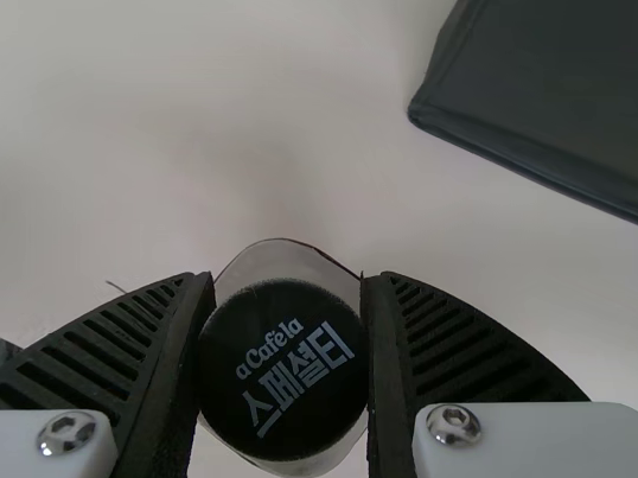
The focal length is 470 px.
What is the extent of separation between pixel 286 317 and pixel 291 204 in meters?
0.212

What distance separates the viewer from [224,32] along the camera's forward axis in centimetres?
32.6

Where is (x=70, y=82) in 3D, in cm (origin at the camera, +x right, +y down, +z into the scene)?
(-16.4, -10.3, 31.1)

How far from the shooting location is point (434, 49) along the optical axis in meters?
0.321

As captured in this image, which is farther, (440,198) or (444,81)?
(440,198)

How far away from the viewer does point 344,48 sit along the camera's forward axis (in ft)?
1.084

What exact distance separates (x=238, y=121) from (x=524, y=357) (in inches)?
10.51

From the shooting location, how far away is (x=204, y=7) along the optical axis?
12.96 inches

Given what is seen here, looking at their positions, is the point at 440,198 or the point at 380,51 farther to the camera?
the point at 380,51

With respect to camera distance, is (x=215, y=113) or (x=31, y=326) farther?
(x=215, y=113)

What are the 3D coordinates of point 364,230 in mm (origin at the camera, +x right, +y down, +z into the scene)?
(30, -5, 303)

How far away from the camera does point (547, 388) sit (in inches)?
2.98

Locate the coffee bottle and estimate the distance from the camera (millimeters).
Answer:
(284, 375), 93 millimeters

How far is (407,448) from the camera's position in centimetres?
6.5

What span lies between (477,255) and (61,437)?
0.922ft

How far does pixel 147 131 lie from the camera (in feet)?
1.006

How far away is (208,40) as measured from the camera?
32.4 cm

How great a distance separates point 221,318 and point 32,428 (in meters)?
0.040
